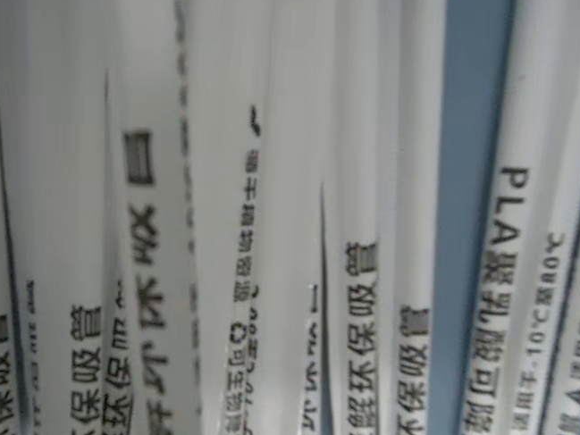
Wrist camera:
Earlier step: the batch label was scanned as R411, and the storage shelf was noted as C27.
Input: Estimate how far pixel [546, 324] lies from the straw at pixel [163, 218] in the physical scene. Measure in centimeters. Just the number.
Output: 9.2
Input: Give the depth of the straw at pixel [163, 218] relative to the camera. Measure in centimeters. Just the number.
Output: 7.4
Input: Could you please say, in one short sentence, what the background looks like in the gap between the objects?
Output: The background in the gap is a plain, greyish-blue area.
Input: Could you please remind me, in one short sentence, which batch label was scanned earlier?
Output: The batch label scanned earlier was R411.
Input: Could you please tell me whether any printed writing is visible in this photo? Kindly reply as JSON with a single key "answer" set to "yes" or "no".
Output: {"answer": "yes"}
Input: What's the distance from my viewpoint to pixel [337, 75], in centimeters? Just the number.
Output: 11.2
Input: Is pixel [221, 146] at a shallower depth than pixel [500, 137]? Return a boolean.
Output: true
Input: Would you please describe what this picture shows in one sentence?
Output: It is a blurry close-up of many white straws lying side by side, with dark Chinese lettering printed along them.
